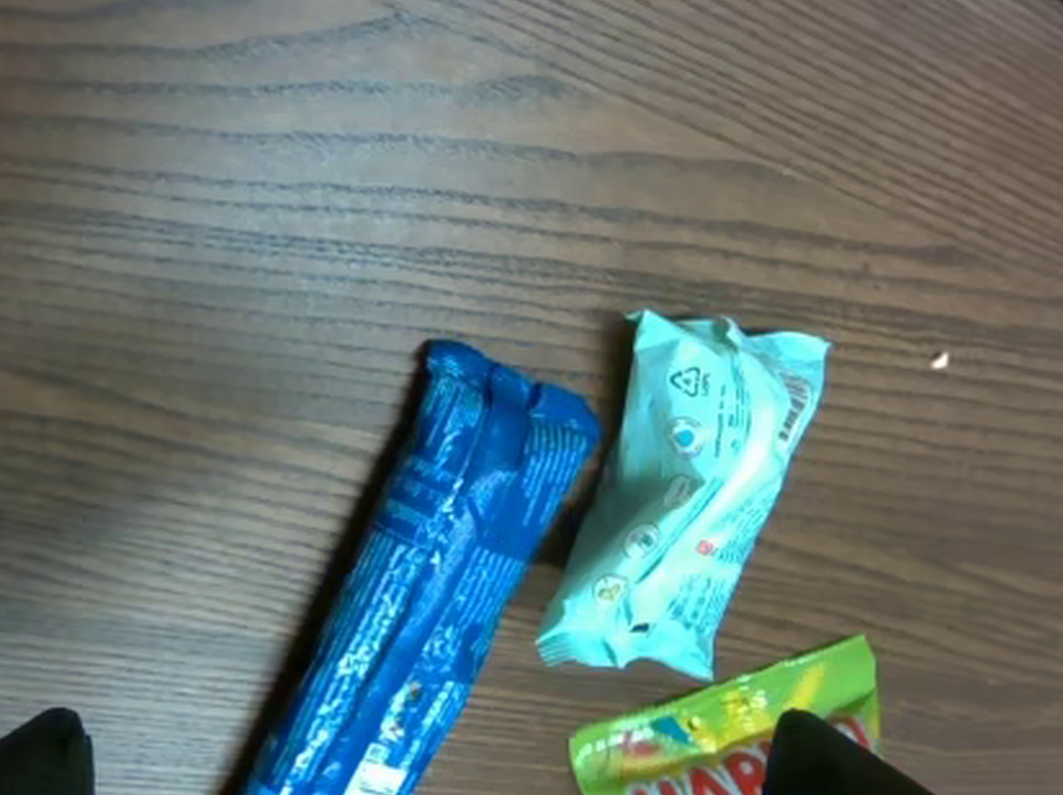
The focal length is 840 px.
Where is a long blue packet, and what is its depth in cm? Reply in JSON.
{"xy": [490, 464], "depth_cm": 25.1}
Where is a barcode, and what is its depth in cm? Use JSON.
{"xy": [799, 384], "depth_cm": 28.0}
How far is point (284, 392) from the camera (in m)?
0.252
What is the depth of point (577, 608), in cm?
27.1
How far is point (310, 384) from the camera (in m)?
0.254
